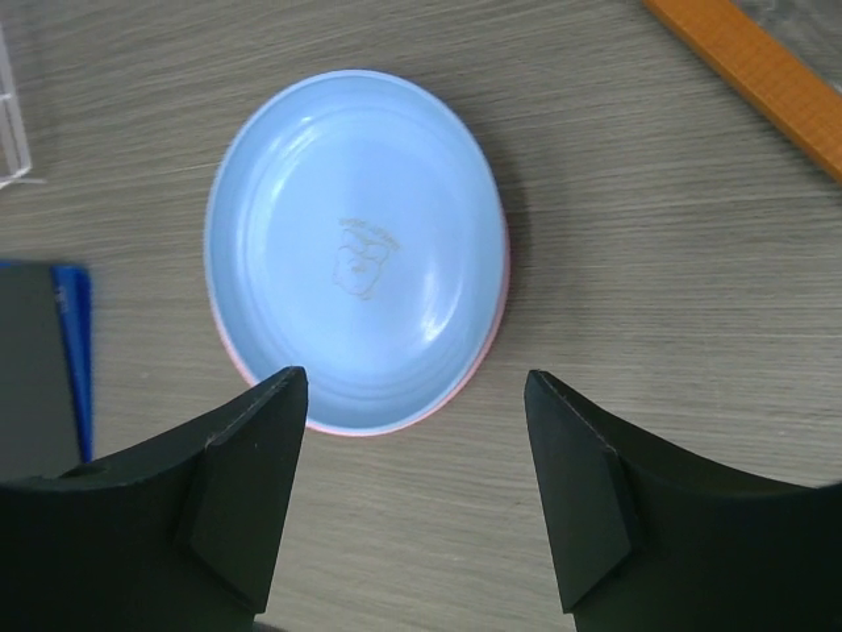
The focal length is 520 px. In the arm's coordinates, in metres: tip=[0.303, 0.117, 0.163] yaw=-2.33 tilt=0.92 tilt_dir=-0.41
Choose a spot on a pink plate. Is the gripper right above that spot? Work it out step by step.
Pink plate: at (496, 323)
Going straight down, the gripper lands at: (525, 342)
Gap right in the picture ≈ -0.007 m
Gap up in the picture ≈ 0.011 m
Picture right, in the arm's axes = (cos(yaw), sin(yaw)) = (cos(-2.33), sin(-2.33)) = (-0.688, -0.725)
Picture up, in the arm's axes = (-sin(yaw), cos(yaw)) = (0.725, -0.688)
Move = gap right × picture right + gap up × picture up = -0.007 × (-0.688, -0.725) + 0.011 × (0.725, -0.688) = (0.013, -0.002) m
Target = tip + move = (0.303, 0.117) + (0.013, -0.002) = (0.316, 0.115) m
Length of the move = √(0.013² + (-0.002)²) = 0.013 m
Lined up (within 0.02 m)? 0.013 < 0.02, so yes
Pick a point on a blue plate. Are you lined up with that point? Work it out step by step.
Blue plate: at (355, 250)
Going straight down, the gripper lands at: (525, 342)
Gap right in the picture ≈ -0.097 m
Gap up in the picture ≈ 0.051 m
Picture right, in the arm's axes = (cos(yaw), sin(yaw)) = (cos(-2.33), sin(-2.33)) = (-0.688, -0.725)
Picture up, in the arm's axes = (-sin(yaw), cos(yaw)) = (0.725, -0.688)
Move = gap right × picture right + gap up × picture up = -0.097 × (-0.688, -0.725) + 0.051 × (0.725, -0.688) = (0.104, 0.035) m
Target = tip + move = (0.303, 0.117) + (0.104, 0.035) = (0.407, 0.152) m
Length of the move = √(0.104² + 0.035²) = 0.110 m
Lined up (within 0.02 m)? 0.110 ≥ 0.02, so no
